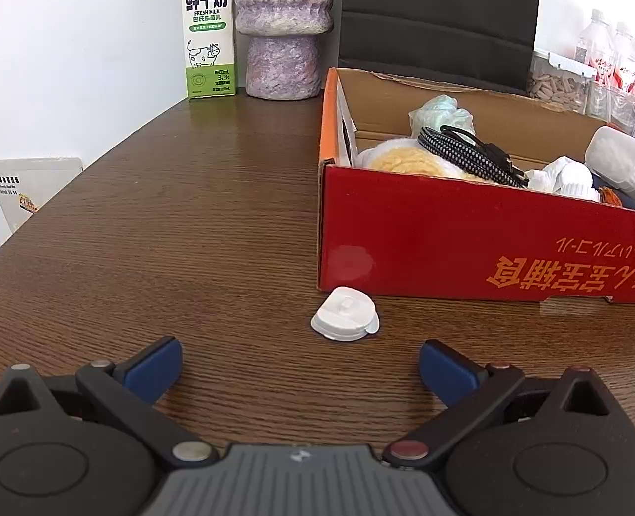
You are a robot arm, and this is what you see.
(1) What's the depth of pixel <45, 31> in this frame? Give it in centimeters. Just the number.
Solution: 50.7
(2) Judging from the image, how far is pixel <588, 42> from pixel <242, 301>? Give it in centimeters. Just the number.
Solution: 62.4
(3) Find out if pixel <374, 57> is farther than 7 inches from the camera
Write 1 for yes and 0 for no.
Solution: 1
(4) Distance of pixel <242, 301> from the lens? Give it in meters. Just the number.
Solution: 0.185
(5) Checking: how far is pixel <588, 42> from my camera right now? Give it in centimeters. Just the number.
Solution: 39.1
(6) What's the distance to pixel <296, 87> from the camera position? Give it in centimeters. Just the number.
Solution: 46.7
